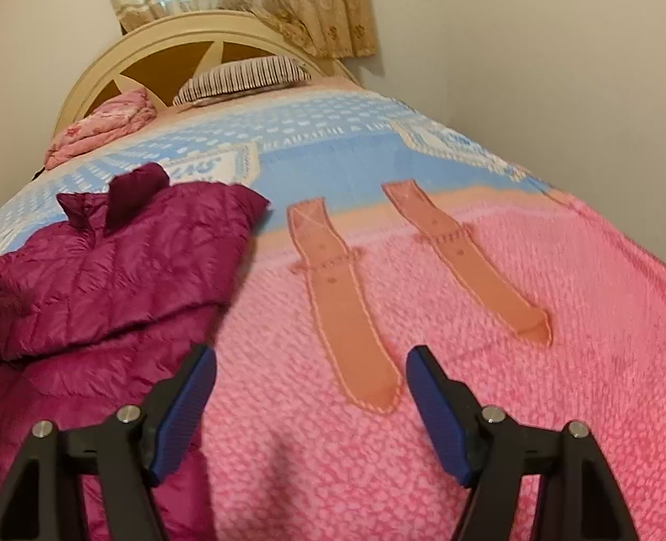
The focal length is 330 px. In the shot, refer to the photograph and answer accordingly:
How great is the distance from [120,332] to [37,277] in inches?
8.33

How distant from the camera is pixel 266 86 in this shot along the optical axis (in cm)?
125.4

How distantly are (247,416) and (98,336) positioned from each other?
0.486 feet

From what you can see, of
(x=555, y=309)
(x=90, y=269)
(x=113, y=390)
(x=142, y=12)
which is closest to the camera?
(x=113, y=390)

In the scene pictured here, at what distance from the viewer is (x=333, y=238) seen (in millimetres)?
314

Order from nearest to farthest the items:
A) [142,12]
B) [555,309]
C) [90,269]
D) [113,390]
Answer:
[113,390] < [555,309] < [90,269] < [142,12]

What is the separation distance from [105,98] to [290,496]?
206.6 cm

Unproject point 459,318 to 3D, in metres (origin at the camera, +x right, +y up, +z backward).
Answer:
(0.091, -0.034, -0.218)

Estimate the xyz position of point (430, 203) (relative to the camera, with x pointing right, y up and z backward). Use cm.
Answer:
(11.2, 7.5, -35.2)

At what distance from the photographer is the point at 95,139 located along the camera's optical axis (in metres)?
1.066

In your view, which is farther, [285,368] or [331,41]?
[331,41]

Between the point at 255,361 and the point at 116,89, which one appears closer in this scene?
the point at 255,361

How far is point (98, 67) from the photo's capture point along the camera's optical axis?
1.196 meters

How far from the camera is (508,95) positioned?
115.2cm

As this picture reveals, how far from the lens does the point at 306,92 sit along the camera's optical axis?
1105mm

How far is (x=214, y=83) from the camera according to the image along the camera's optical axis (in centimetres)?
122.1

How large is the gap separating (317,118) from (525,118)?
3.255 feet

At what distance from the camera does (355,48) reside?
4.808 feet

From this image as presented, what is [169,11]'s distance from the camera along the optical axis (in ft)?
3.818

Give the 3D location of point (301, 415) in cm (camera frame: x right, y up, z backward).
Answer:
(-1.7, -8.4, -17.3)

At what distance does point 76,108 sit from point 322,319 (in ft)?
6.887

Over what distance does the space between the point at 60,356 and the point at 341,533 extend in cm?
25.6

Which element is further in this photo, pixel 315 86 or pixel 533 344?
pixel 315 86
